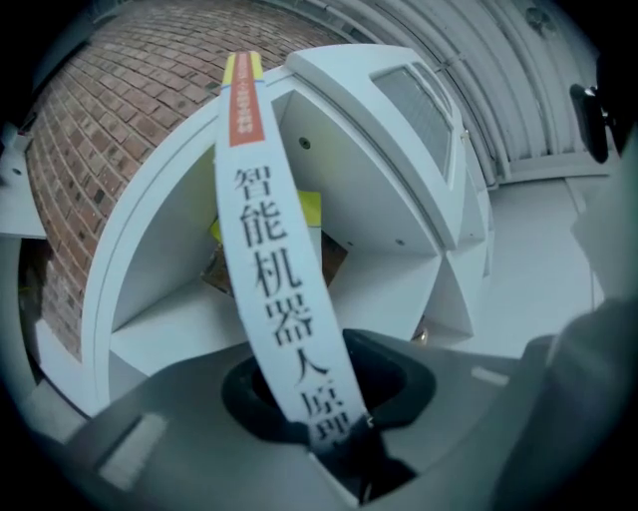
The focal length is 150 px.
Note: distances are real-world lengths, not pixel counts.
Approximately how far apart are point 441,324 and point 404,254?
70.1 cm

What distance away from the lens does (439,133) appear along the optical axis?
7.55 inches

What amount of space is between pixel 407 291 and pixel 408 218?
0.105 metres

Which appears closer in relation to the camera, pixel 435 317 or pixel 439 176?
pixel 439 176

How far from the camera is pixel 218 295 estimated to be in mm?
242

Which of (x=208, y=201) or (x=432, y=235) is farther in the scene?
(x=432, y=235)

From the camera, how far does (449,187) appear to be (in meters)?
0.171

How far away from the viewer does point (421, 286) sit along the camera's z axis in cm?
18.3

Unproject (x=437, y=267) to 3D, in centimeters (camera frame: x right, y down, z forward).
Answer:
(16.6, 2.0, 18.5)

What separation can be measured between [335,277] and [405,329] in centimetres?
21.3

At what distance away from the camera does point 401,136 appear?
11.5cm

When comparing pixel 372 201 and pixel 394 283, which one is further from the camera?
pixel 394 283

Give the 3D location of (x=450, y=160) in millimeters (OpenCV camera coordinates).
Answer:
(227, -167, 191)

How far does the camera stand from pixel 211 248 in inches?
9.00

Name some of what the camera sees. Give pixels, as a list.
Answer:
- orange label (241, 115)
- book (270, 280)

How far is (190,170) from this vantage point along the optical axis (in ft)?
0.218

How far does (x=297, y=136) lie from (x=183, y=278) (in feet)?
0.777

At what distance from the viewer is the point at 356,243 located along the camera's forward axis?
308 millimetres
